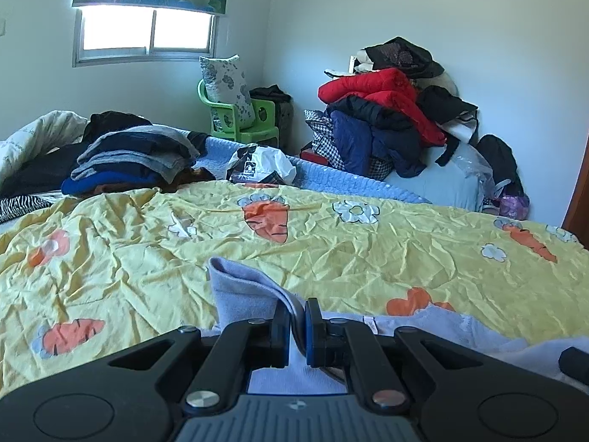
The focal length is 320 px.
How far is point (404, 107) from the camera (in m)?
1.399
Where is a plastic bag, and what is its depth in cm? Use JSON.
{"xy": [254, 162], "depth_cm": 80.9}
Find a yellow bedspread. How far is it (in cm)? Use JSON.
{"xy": [87, 279], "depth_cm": 36.1}
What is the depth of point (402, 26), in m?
1.799
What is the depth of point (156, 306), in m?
0.340
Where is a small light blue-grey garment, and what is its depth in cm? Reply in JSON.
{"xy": [167, 164], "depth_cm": 62.2}
